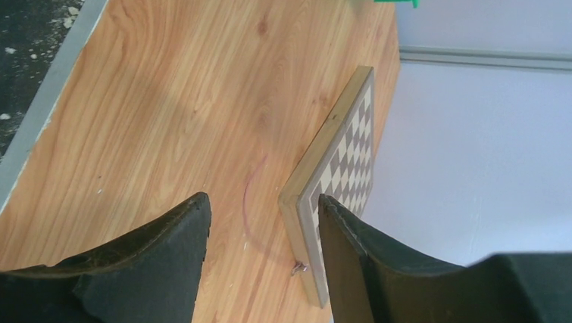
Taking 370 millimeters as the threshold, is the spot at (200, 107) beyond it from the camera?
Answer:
nope
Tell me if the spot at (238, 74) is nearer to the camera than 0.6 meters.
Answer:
yep
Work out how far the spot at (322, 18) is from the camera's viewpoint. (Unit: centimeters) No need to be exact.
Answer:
36
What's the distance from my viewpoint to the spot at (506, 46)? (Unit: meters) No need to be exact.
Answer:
0.73
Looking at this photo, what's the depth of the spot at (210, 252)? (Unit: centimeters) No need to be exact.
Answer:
26
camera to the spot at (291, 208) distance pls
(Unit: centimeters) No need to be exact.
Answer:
35
